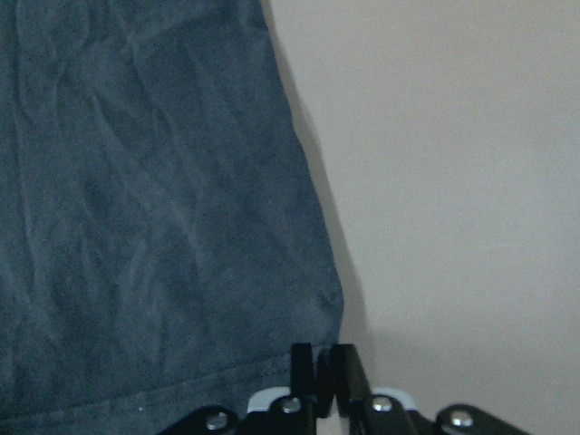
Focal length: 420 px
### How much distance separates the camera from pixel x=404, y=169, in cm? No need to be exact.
17 centimetres

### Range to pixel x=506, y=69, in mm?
175 millimetres

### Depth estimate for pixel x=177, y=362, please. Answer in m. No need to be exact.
0.17 metres

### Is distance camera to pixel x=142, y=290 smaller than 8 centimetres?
no

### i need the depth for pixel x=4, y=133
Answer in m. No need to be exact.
0.20 metres

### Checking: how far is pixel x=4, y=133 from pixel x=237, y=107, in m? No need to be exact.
0.11 metres

